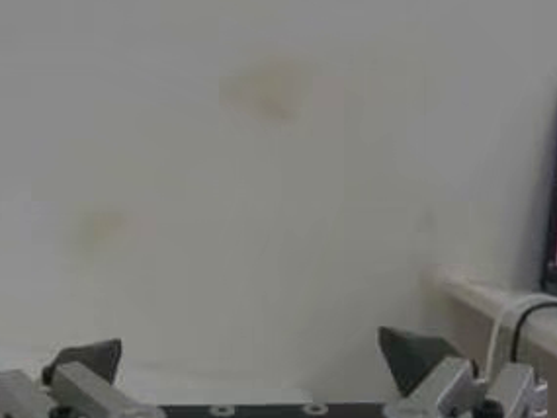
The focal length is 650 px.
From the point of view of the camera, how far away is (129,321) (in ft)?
2.260

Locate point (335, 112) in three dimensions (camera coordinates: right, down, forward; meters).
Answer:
(0.061, -0.106, 0.714)

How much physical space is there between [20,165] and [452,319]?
50.7 cm

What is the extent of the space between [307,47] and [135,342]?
0.370 meters

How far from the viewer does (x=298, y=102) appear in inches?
27.66

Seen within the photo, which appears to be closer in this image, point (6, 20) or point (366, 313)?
point (6, 20)

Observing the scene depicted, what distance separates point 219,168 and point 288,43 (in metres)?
0.153

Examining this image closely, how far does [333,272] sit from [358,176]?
111mm

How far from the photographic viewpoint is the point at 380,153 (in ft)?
2.400

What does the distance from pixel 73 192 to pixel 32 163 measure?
0.168ft

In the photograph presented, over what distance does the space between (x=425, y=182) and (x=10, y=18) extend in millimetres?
481

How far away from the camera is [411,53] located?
0.726 m

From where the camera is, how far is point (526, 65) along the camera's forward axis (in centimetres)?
76.1

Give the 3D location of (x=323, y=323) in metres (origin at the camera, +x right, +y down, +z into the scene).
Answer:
(0.049, 0.129, 0.741)

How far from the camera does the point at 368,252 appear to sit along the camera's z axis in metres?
0.743

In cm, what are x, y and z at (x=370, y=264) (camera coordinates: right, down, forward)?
(10.3, 6.3, 74.5)

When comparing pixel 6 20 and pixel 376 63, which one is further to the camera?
pixel 376 63

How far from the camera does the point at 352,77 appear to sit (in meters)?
0.713

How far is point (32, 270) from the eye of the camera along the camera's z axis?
0.658m

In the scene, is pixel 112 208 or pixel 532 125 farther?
pixel 532 125

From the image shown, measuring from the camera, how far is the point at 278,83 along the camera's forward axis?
69.5cm
